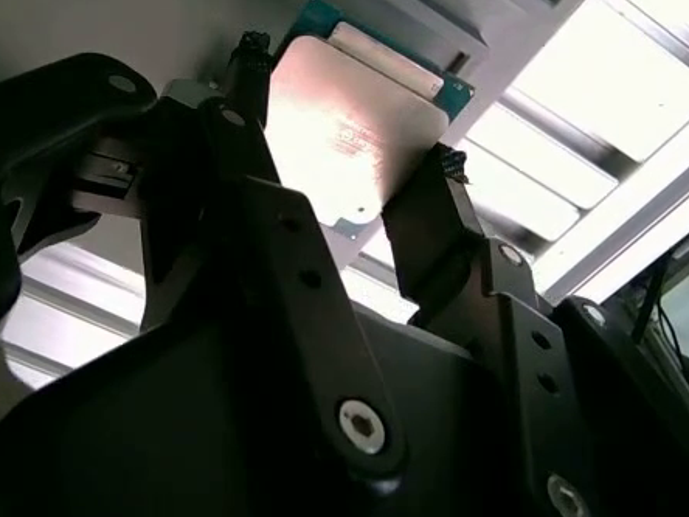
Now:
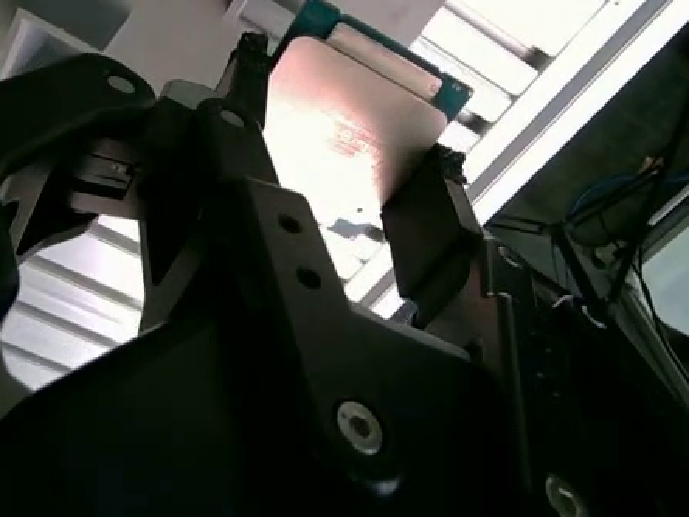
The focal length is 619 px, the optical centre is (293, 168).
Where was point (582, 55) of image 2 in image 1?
[678, 159]
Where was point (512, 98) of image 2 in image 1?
[580, 212]
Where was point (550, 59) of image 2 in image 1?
[634, 165]
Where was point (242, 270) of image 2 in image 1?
on the gripper
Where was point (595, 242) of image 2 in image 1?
hidden
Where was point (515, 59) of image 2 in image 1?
[589, 165]
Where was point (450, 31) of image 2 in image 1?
[500, 127]
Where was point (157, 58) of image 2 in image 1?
hidden
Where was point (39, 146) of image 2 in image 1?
on the gripper
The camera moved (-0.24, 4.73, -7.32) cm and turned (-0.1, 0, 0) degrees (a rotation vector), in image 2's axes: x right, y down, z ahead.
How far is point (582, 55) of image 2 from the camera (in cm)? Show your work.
Match in image 1: (678, 159)
Lens distortion: small
Corrected for the turn = (678, 159) rotated by (0.1, 0, 0) degrees = (678, 158)
Disparity in y = 158 - 55 = 103 px
Pixels from centre = 158 - 168 = -10 px
Depth = (focal length * move down - pixels from centre * move ahead) / disparity = (619 * 4.73 - (-10) * (-7.32)) / 103 = (2927.87 - 73.2) / 103 = 2854.67 / 103 = 27.7 cm
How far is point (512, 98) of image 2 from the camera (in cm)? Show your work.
Match in image 1: (580, 212)
Lens distortion: small
Corrected for the turn = (580, 212) rotated by (0.1, 0, 0) degrees = (580, 211)
Disparity in y = 211 - 98 = 113 px
Pixels from centre = 211 - 168 = 43 px
Depth = (focal length * move down - pixels from centre * move ahead) / disparity = (619 * 4.73 - 43 * (-7.32)) / 113 = (2927.87 - (-314.76)) / 113 = 3242.63 / 113 = 28.7 cm
